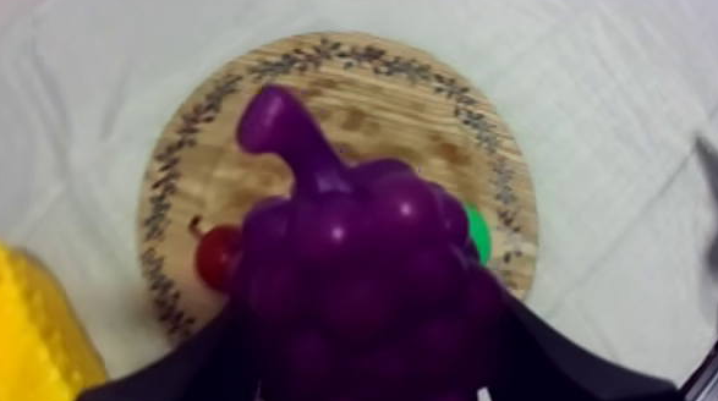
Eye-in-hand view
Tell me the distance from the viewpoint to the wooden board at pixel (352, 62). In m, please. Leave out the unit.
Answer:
0.386
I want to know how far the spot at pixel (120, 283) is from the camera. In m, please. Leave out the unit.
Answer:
0.361
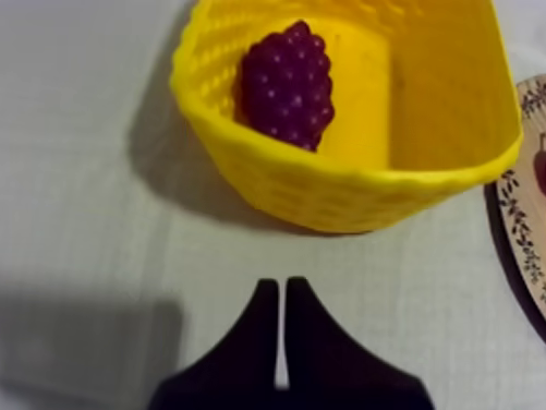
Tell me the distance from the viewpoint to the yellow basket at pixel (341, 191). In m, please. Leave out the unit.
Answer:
0.198
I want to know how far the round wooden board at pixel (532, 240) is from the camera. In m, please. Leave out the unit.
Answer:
0.297
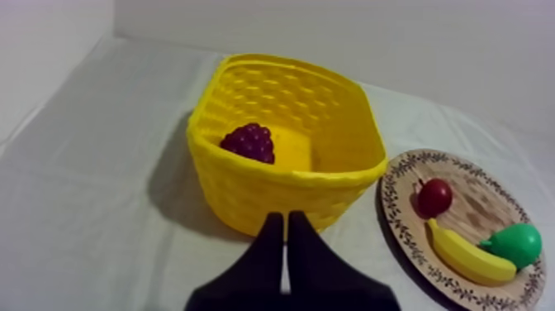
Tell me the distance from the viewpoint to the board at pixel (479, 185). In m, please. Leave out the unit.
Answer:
0.486
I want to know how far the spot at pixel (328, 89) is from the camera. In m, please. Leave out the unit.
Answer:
0.440
